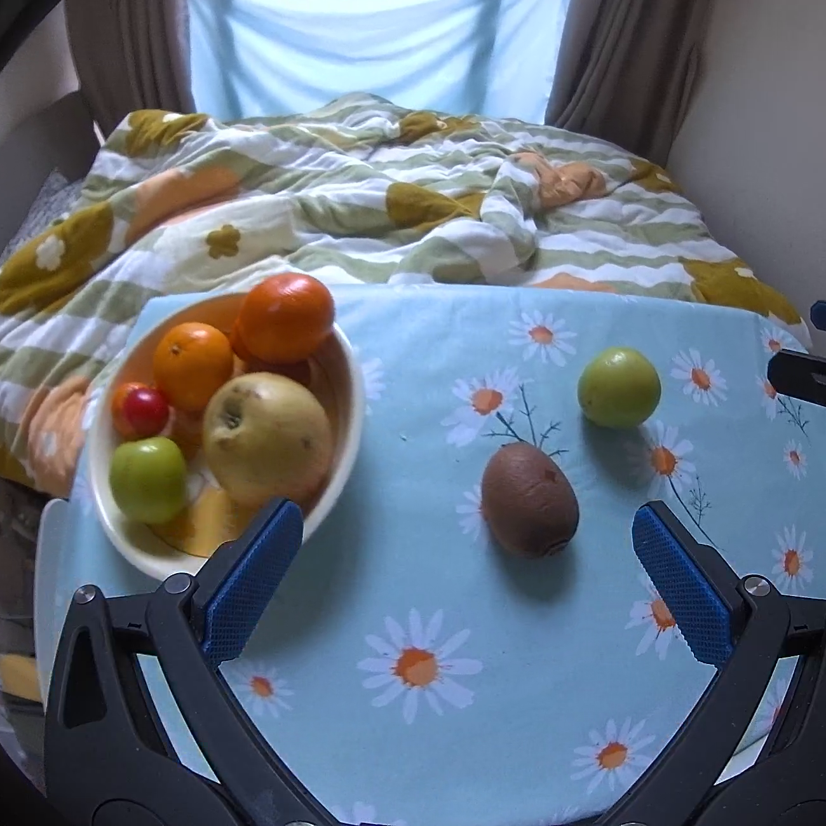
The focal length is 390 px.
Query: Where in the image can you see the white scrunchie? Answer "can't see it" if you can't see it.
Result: can't see it
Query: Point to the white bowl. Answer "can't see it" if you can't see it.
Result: column 344, row 394
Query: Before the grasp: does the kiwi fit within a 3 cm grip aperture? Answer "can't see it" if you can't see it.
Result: no
